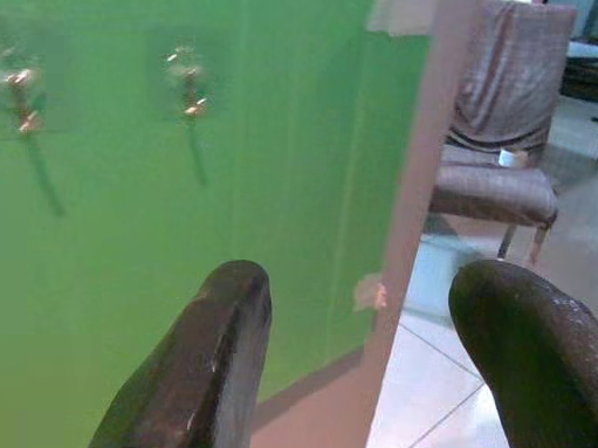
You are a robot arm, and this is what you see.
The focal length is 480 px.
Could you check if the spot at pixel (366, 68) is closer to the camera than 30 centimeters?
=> No
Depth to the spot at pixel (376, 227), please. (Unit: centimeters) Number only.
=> 47.5
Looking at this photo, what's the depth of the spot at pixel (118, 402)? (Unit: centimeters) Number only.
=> 6.5
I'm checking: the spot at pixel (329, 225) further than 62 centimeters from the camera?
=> No
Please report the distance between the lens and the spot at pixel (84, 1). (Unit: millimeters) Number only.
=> 238
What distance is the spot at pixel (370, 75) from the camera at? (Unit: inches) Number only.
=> 15.0
